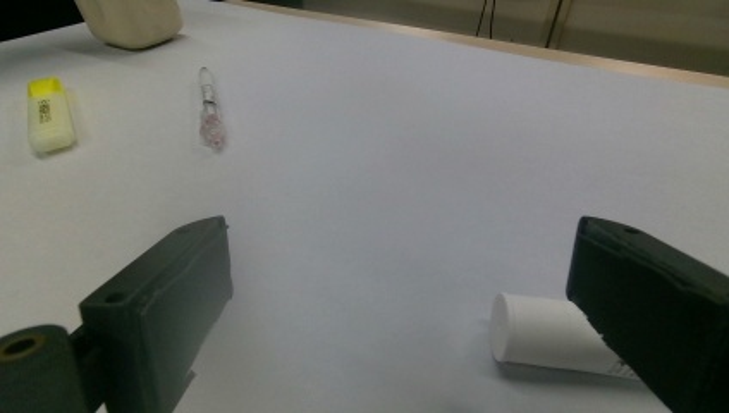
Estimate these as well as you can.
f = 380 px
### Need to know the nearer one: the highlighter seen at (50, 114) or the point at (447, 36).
the highlighter seen at (50, 114)

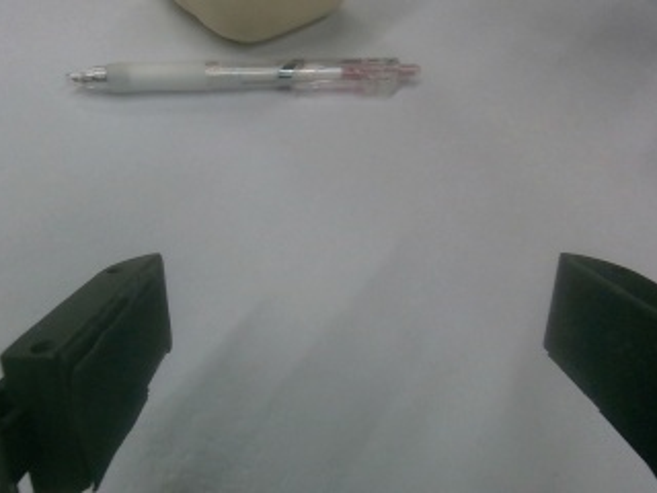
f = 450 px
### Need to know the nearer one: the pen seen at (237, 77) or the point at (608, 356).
the point at (608, 356)

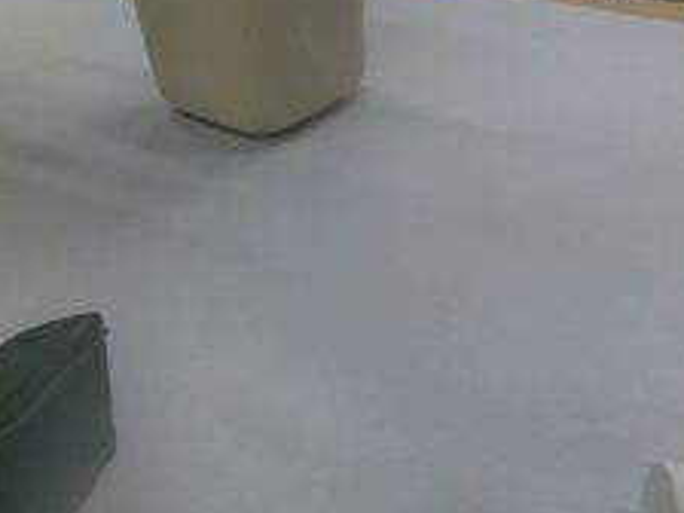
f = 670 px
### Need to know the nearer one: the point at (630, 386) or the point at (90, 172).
the point at (630, 386)

